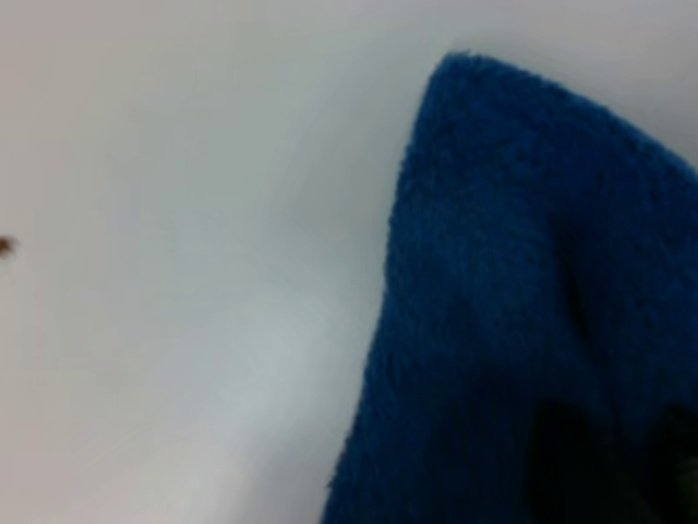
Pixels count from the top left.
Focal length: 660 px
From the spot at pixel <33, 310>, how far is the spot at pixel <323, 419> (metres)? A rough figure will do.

0.06 metres

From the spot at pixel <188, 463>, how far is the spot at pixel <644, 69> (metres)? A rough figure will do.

0.12 metres

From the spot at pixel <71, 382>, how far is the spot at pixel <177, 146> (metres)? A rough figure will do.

0.05 metres

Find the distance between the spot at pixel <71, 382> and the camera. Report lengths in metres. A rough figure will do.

0.13 metres

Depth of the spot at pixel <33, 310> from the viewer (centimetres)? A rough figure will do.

13 centimetres

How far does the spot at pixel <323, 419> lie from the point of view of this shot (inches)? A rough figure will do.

5 inches

